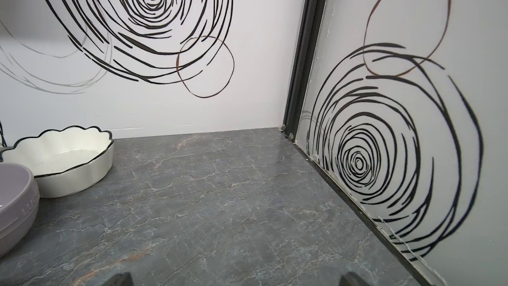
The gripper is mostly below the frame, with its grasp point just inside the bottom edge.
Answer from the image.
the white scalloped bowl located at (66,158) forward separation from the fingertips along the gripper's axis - 25.7 cm
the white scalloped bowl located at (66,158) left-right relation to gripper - Left
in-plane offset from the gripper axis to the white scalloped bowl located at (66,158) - 28.3 cm to the left; 6.9 cm down
